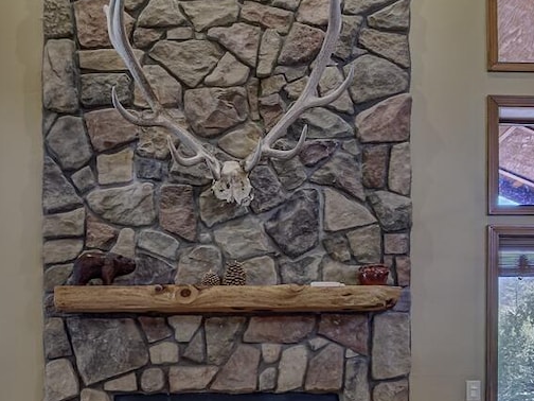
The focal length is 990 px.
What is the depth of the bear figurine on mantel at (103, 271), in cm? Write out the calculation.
Endpoints: (73, 269), (136, 267)
True span ≈ 30.7 cm
Apparent span = √((136 − 73)² + (269 − 267)²) = 63 px
Distance from the camera = focal length × true span ÷ apparent span = 990 × 30.7 ÷ 63 = 482.4 cm
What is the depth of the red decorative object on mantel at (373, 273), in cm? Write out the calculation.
Endpoints: (357, 275), (389, 275)
True span ≈ 16.0 cm
Apparent span = 389 − 357 = 32 px
Distance from the camera = focal length × true span ÷ apparent span = 990 × 16.0 ÷ 32 = 495.0 cm
